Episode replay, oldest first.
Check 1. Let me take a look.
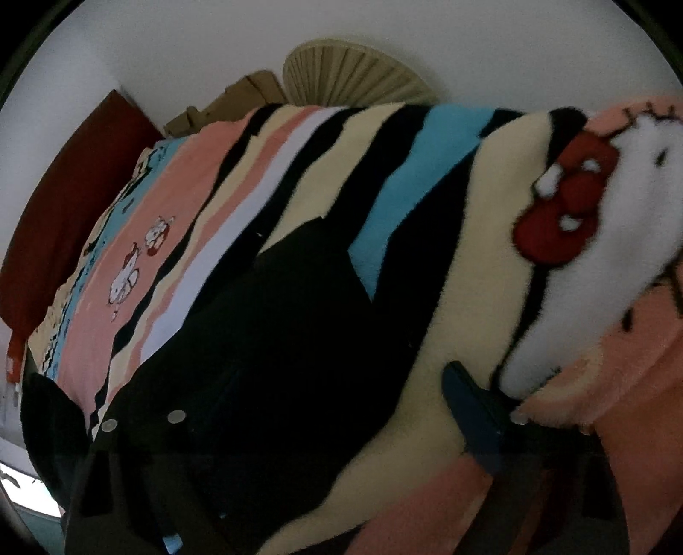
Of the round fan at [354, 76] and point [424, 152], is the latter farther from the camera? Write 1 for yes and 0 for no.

0

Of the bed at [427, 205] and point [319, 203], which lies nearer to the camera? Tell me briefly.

the bed at [427, 205]

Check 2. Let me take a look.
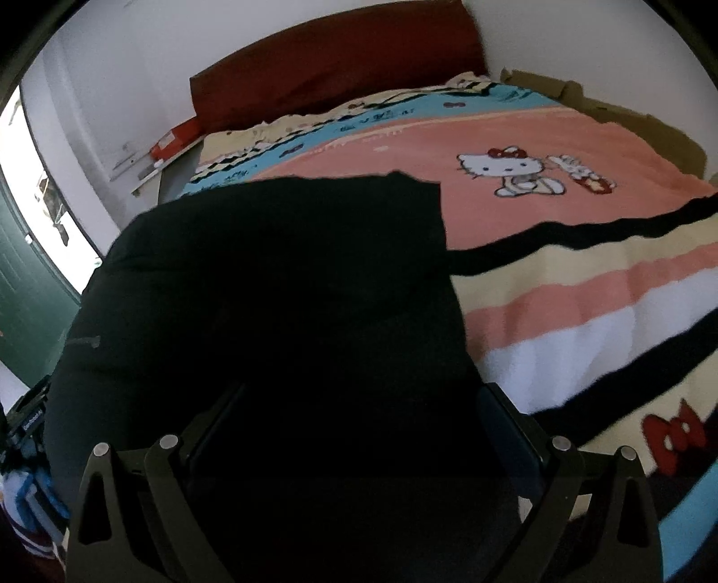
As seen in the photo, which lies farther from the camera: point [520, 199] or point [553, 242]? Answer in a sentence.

Point [520, 199], it's more distant.

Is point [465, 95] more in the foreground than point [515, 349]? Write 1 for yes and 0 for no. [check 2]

0

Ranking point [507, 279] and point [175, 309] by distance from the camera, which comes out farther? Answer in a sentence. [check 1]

That would be point [175, 309].

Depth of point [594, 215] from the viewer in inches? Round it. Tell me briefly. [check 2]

Approximately 10 inches.

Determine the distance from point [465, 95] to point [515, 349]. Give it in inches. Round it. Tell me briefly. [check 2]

Straight line: 40 inches.

